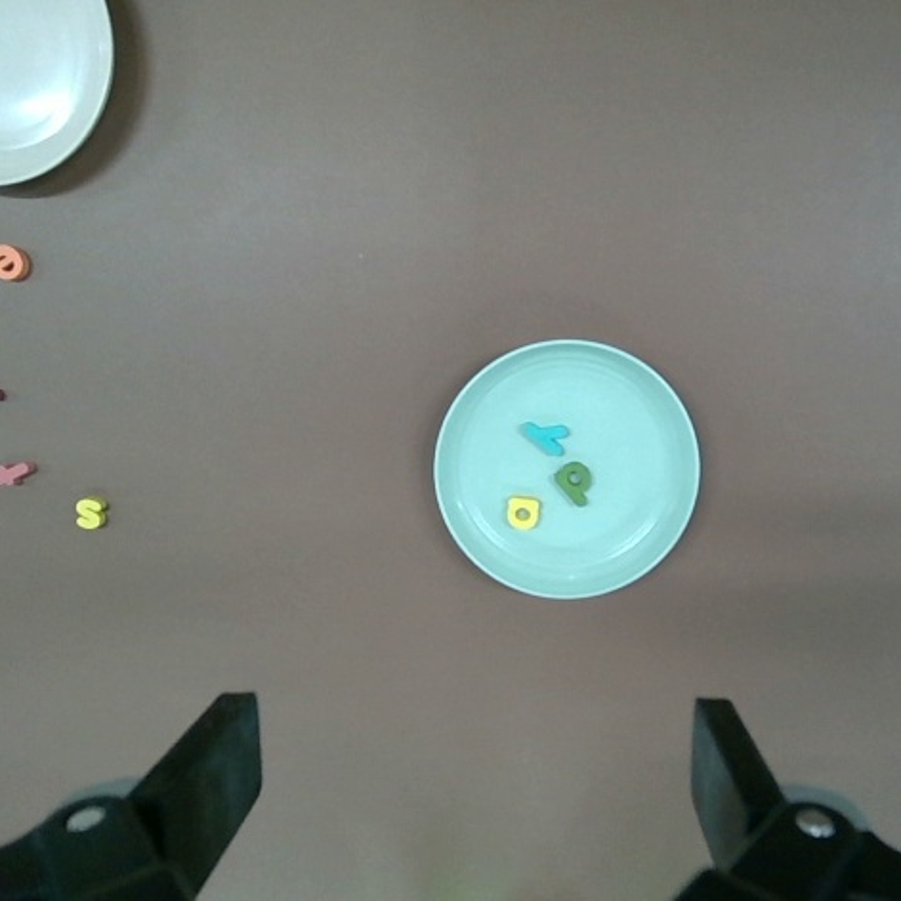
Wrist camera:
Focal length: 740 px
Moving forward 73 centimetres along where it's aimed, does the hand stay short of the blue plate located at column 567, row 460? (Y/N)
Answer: N.
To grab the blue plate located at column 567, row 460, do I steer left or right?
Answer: Right.
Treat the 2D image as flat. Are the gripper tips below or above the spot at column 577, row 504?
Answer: Below.
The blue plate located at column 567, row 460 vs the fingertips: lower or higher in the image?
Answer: Higher.
